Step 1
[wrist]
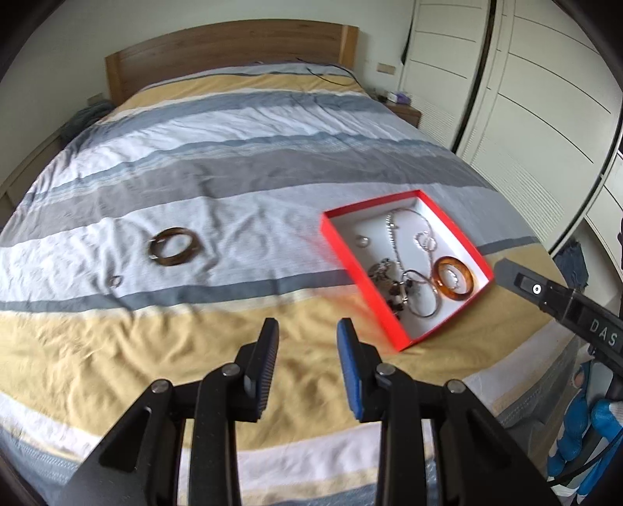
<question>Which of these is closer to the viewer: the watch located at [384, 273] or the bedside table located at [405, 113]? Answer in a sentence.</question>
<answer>The nearer one is the watch.</answer>
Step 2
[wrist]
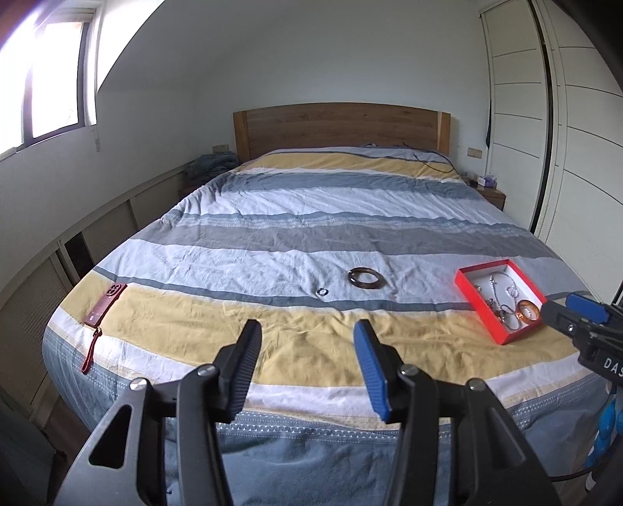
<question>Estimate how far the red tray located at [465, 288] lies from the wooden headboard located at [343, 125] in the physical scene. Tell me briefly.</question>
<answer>Estimated: 169.9 centimeters.</answer>
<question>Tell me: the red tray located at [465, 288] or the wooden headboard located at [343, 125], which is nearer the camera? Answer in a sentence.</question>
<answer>The nearer one is the red tray.</answer>
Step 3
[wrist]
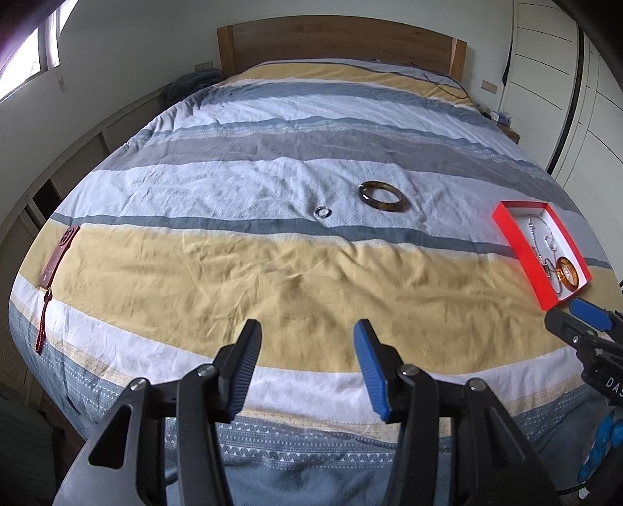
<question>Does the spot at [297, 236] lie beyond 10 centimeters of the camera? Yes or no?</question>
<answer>yes</answer>
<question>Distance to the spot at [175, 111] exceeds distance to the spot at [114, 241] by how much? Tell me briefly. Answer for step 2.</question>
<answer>by 31.4 centimeters</answer>
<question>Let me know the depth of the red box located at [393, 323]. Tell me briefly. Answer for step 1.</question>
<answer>23.4 centimeters or so.</answer>
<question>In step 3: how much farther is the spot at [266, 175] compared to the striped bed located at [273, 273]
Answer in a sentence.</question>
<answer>It's 12.3 centimeters farther away.</answer>
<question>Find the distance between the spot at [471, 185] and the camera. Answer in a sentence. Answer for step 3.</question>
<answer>It's 38.5 centimeters away.</answer>
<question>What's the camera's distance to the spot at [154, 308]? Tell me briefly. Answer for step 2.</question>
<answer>43.9 centimeters or so.</answer>
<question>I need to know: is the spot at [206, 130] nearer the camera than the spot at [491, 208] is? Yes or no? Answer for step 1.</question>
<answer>no</answer>
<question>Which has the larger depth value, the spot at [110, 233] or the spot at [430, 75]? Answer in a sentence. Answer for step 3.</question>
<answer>The spot at [430, 75] is further.</answer>
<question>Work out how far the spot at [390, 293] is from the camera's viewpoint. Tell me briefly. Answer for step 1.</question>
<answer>Depth: 28.1 centimeters.</answer>
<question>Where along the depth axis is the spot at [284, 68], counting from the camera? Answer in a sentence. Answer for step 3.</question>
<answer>Its depth is about 106.0 centimeters.</answer>
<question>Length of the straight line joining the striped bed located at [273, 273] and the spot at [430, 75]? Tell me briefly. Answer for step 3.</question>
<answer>167.7 centimeters</answer>
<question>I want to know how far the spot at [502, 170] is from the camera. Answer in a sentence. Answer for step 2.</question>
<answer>It's roughly 145.1 centimeters from the lens.</answer>
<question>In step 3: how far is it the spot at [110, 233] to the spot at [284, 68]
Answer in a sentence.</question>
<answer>They're about 133.9 centimeters apart.</answer>
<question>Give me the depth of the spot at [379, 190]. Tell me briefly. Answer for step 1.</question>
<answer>Estimated at 42.0 centimeters.</answer>
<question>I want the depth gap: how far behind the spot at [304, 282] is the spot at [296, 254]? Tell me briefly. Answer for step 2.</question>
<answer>Around 9.3 centimeters, I think.</answer>
